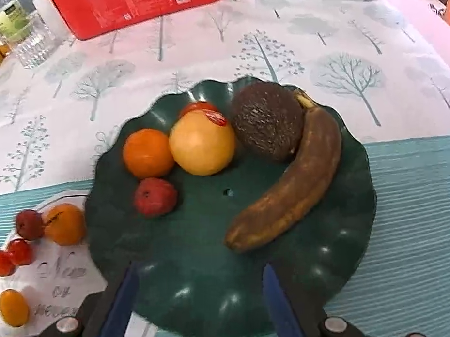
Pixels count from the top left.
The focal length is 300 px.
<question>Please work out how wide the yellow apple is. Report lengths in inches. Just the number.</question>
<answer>2.2</answer>
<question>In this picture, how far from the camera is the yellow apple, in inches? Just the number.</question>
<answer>8.9</answer>
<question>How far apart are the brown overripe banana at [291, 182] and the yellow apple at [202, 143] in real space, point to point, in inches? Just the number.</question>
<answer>2.9</answer>
